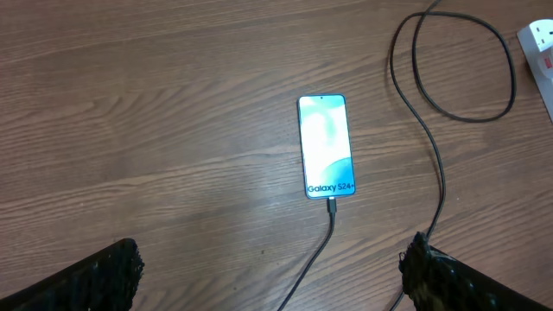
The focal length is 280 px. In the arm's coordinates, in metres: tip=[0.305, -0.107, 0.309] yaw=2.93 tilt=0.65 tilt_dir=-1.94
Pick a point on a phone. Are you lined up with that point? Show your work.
Phone: pixel (321, 108)
Spot straight below the gripper: (250, 218)
Offset right in the picture ~ 0.105 m
Offset up in the picture ~ 0.168 m
Picture right, in the arm's axes = (cos(yaw), sin(yaw)) = (cos(2.93), sin(2.93)) = (-0.978, 0.210)
Picture up, in the arm's axes = (-sin(yaw), cos(yaw)) = (-0.210, -0.978)
Move = offset right * picture right + offset up * picture up = 0.105 * (-0.978, 0.210) + 0.168 * (-0.210, -0.978) = (-0.138, -0.142) m
Goal = tip + move = (0.305, -0.107) + (-0.138, -0.142) = (0.167, -0.249) m
Distance to move = sqrt((-0.138)**2 + (-0.142)**2) = 0.198 m
Lined up (within 0.02 m)? 0.198 >= 0.02, so no
